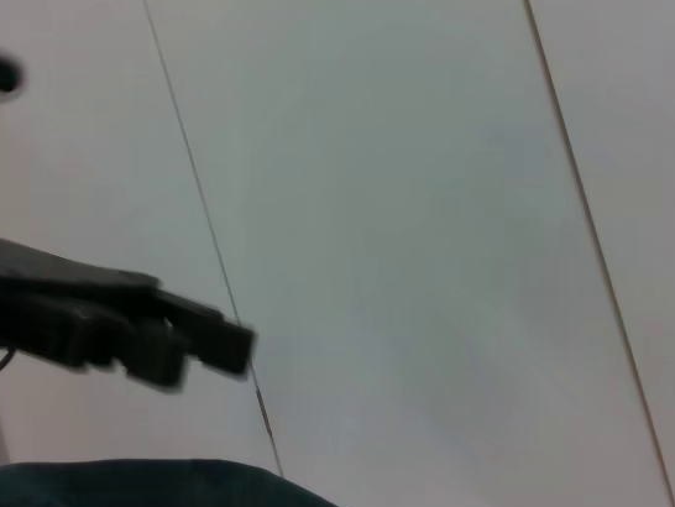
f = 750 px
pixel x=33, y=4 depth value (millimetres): 837
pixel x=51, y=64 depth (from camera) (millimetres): 834
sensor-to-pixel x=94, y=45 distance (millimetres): 759
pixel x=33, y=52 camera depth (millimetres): 857
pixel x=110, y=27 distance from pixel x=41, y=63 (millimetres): 163
